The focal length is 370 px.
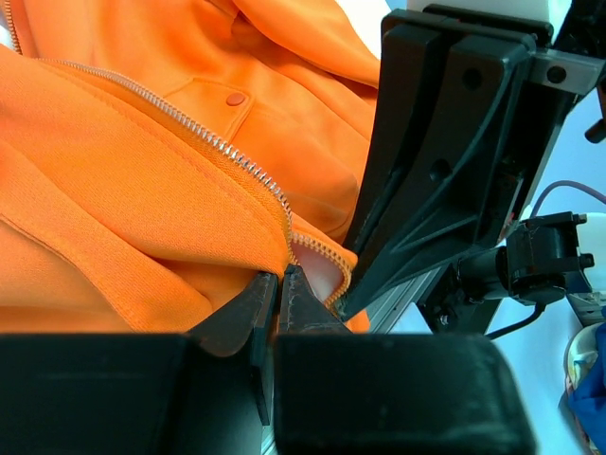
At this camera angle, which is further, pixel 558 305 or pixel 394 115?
pixel 558 305

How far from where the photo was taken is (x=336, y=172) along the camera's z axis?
297 mm

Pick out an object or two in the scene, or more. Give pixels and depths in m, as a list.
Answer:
- metal zipper teeth (222, 152): 0.130 m

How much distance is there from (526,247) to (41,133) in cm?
42.9

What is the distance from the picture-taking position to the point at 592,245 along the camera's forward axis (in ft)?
1.160

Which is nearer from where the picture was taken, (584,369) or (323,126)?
(323,126)

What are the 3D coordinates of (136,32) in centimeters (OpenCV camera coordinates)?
(-12.7, -15.8, 29.4)

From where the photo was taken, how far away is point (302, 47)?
14.74 inches

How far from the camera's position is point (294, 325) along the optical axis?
8.5 centimetres

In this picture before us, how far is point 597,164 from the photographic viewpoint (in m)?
0.674

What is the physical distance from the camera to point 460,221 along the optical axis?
0.554 ft

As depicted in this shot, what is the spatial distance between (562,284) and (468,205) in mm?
284

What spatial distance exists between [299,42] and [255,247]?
0.314 m

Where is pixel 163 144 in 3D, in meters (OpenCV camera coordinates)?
(-0.047, -0.031, 0.132)

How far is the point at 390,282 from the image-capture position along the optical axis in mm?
178

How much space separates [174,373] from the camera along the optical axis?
35 mm

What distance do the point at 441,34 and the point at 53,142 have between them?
0.475ft
